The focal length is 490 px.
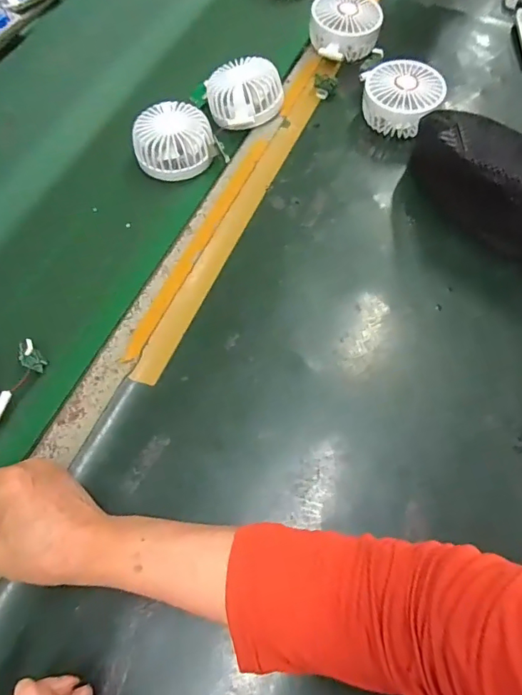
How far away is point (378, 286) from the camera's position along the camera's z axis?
476 millimetres

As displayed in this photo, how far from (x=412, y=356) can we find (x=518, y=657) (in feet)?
0.861

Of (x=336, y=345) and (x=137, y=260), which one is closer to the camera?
(x=336, y=345)

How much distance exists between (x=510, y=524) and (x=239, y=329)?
27.5 centimetres

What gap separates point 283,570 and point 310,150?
0.448 m

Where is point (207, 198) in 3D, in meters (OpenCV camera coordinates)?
(-0.058, -0.161, 0.532)

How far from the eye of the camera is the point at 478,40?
64.1 cm

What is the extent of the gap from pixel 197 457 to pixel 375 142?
1.327ft

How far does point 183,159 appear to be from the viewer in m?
0.536

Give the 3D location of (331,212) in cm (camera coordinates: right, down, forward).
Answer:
(7.5, -14.2, 51.6)

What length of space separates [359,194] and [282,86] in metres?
0.179

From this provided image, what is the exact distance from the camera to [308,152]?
55.7 centimetres

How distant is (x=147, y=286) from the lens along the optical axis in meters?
0.478

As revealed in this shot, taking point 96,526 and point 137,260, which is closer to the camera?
point 96,526

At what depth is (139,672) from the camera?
33.6 centimetres

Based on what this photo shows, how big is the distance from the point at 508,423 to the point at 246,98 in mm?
435

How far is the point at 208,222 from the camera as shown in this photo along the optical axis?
0.511m

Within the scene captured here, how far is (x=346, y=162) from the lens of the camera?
54.9 cm

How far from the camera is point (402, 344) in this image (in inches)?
17.65

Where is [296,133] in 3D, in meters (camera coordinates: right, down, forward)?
(0.041, -0.248, 0.569)

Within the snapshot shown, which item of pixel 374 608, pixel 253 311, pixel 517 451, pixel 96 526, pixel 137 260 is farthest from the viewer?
pixel 137 260

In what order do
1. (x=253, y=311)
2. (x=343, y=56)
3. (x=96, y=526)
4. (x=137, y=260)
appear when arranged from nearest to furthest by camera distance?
(x=96, y=526) < (x=253, y=311) < (x=137, y=260) < (x=343, y=56)
